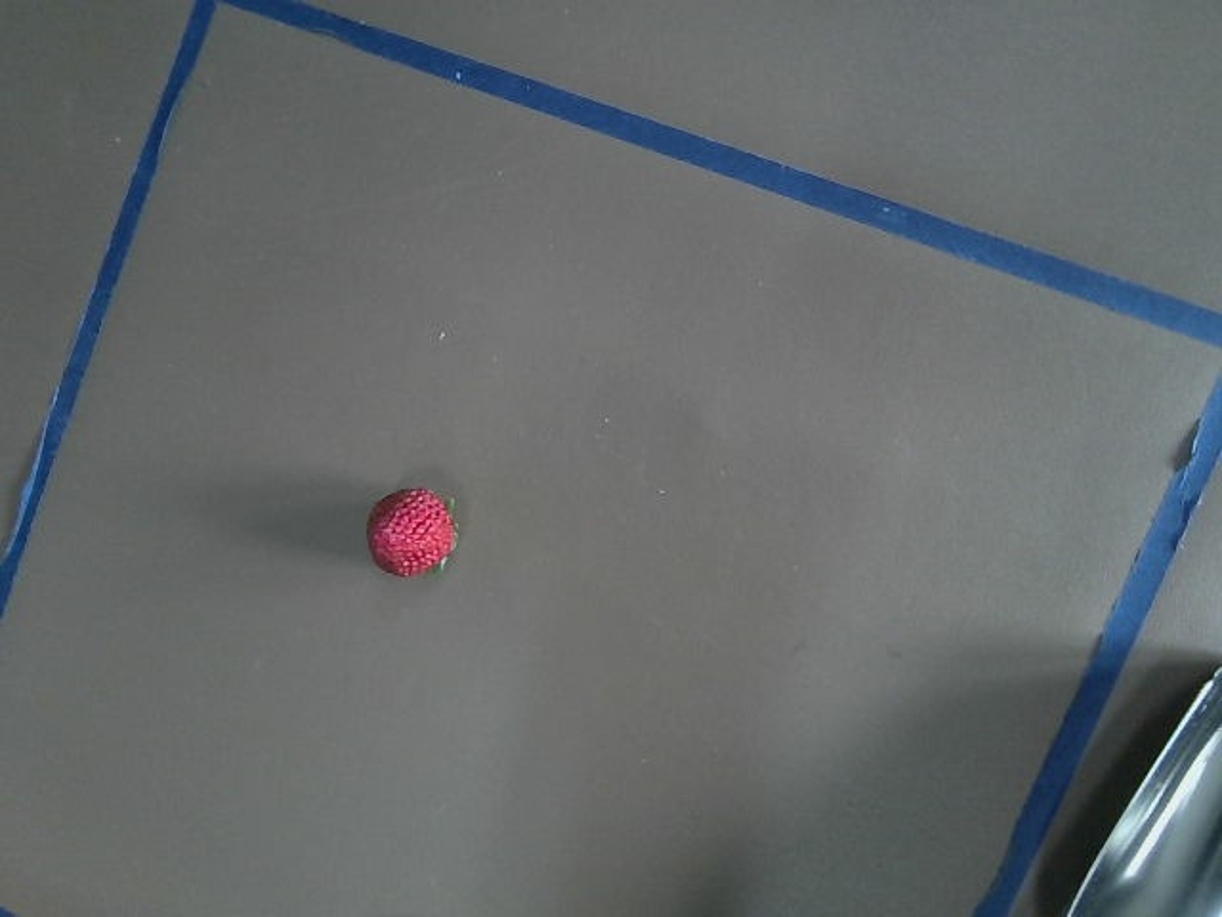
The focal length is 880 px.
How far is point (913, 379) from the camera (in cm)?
29.9
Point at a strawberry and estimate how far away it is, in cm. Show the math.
Position in the image: (413, 535)
Edges: (368, 542), (452, 521)
Apparent size = sqrt((452 - 368)**2 + (542 - 521)**2) = 87 px
Physical size ~ 3.0 cm
Distance from the camera = focal length * physical size / apparent size = 880 * 3.0 / 87 = 30.3 cm
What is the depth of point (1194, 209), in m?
0.28
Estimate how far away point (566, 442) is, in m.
0.32
